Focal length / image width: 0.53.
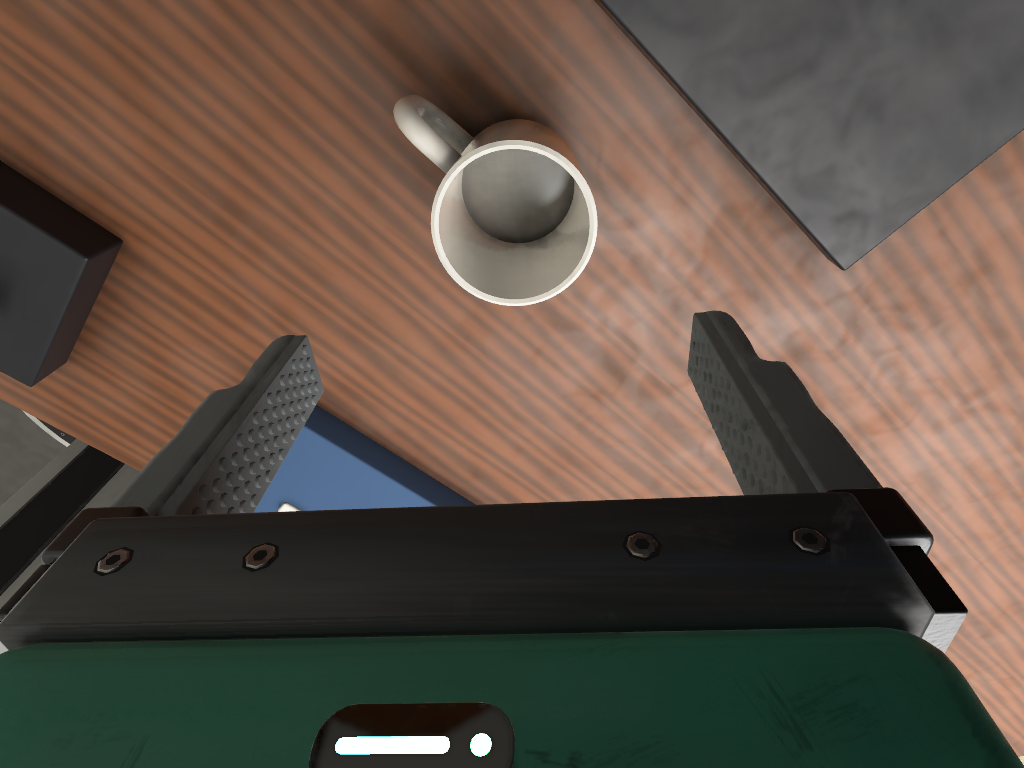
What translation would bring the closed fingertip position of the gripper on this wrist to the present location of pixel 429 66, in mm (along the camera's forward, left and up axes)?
(129, 40, 159)

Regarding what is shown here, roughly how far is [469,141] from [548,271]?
8.1 centimetres

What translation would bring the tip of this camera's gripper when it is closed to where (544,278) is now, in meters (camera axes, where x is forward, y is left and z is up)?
(0.119, -0.021, 0.045)

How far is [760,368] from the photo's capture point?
0.126 m

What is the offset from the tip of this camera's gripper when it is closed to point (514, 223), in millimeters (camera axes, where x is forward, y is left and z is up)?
(166, -5, 87)

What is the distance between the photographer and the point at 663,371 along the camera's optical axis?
0.390 m

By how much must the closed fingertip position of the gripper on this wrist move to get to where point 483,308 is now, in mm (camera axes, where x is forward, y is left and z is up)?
(203, 15, 41)

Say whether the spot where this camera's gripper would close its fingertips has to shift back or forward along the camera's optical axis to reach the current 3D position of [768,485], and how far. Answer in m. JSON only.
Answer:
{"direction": "back", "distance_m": 0.057}

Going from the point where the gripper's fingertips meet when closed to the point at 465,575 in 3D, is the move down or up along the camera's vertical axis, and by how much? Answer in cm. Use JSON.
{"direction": "down", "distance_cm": 3.3}

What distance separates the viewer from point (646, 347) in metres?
0.380

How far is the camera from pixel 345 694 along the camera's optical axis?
57 mm

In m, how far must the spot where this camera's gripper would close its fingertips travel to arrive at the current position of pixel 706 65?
0.206

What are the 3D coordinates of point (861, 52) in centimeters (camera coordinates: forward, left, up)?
(26.5, -16.7, 15.9)

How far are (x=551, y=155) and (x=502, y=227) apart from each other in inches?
3.95

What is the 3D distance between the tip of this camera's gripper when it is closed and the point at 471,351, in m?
0.223

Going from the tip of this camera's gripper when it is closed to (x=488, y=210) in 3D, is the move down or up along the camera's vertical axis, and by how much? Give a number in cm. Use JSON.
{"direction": "up", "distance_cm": 9.3}

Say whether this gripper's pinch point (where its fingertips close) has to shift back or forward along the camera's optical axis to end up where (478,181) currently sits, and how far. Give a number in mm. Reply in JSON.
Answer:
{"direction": "forward", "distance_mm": 154}

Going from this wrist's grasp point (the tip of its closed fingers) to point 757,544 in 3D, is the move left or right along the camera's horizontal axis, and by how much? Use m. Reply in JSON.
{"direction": "right", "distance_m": 0.035}

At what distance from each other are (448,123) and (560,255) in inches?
3.48

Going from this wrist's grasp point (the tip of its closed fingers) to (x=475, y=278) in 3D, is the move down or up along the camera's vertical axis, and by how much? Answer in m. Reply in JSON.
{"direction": "up", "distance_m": 0.044}
